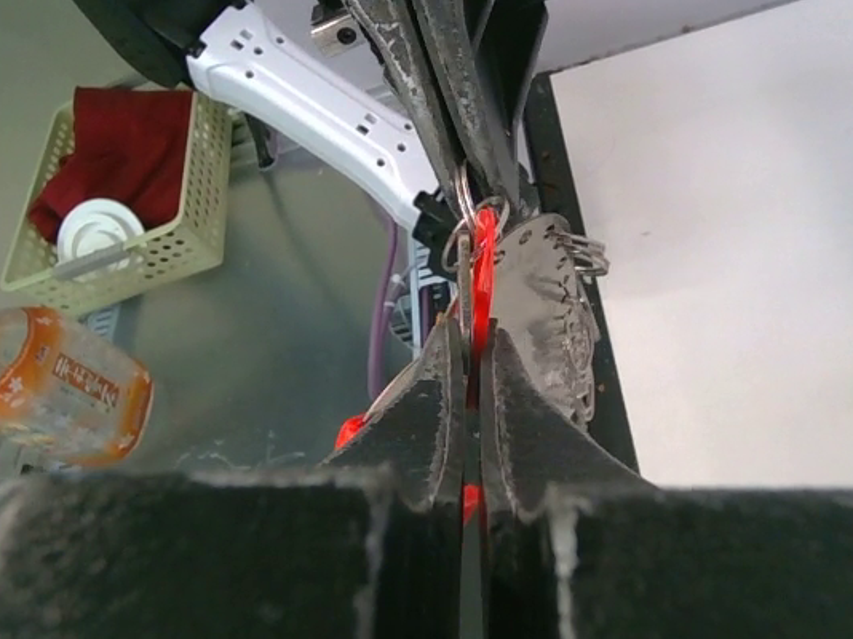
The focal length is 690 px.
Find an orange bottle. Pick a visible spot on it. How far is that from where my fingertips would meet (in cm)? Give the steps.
Where the fingertips would meet: at (472, 340), depth ≈ 14.9 cm
Orange bottle: at (48, 388), depth ≈ 53.6 cm
Ahead = object depth - fingertip depth = 53.6 - 14.9 = 38.7 cm
Right of the fingertips ≈ -33.7 cm
Down from the fingertips ≈ 8.2 cm
Total distance = √(ahead² + right² + down²) = √(38.7² + (-33.7)² + 8.2²) = 52.0 cm
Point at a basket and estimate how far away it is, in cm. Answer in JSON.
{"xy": [176, 250], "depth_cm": 68.5}
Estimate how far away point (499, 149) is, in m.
0.149
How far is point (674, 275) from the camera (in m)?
0.563
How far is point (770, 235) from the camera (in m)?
0.556
